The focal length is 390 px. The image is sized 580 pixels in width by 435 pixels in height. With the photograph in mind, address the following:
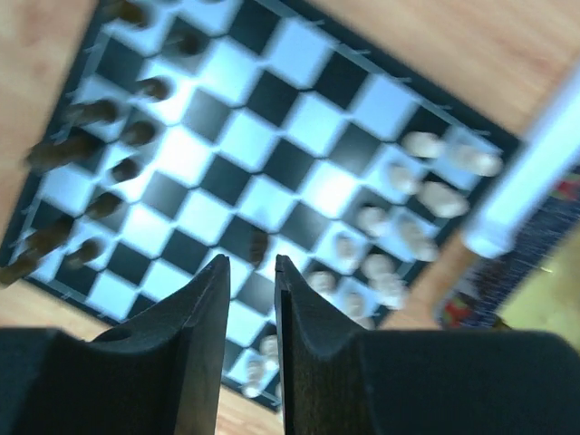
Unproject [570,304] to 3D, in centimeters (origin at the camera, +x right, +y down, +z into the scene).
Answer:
(21.9, 6.8, 31.7)

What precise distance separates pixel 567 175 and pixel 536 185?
0.065ft

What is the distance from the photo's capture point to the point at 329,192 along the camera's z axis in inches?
10.66

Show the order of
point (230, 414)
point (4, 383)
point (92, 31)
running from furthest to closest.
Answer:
point (230, 414)
point (92, 31)
point (4, 383)

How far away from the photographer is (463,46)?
0.26 metres

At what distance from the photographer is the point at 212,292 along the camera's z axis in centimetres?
10.3

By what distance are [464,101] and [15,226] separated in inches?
13.09

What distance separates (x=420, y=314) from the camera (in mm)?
318

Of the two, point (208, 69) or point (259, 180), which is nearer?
point (208, 69)

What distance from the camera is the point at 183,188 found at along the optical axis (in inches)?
10.58

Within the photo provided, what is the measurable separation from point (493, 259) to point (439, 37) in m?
0.16

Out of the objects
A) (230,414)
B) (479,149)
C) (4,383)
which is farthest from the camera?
(230,414)

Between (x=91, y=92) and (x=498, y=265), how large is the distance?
297mm

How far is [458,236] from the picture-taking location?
11.64 inches

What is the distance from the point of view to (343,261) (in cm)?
28.1

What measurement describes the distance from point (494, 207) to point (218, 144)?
0.19 m

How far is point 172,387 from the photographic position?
0.204ft

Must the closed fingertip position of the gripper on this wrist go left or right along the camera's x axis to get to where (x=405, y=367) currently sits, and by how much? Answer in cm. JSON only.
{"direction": "right", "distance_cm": 2.4}

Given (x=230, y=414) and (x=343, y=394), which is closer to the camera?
(x=343, y=394)

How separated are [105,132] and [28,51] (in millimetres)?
79

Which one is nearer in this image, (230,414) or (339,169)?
(339,169)

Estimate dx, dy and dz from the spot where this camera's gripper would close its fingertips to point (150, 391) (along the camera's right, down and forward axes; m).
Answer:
(-0.004, 0.005, -0.096)

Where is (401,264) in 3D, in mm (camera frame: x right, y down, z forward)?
(80, 34, 288)

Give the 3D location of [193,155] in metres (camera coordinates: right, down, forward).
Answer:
(-0.066, -0.042, 0.262)

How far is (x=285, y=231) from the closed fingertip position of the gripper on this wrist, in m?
0.13

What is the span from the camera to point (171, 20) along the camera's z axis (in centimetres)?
23.6

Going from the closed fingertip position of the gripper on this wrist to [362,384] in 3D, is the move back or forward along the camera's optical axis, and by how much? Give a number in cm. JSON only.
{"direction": "back", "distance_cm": 11.6}
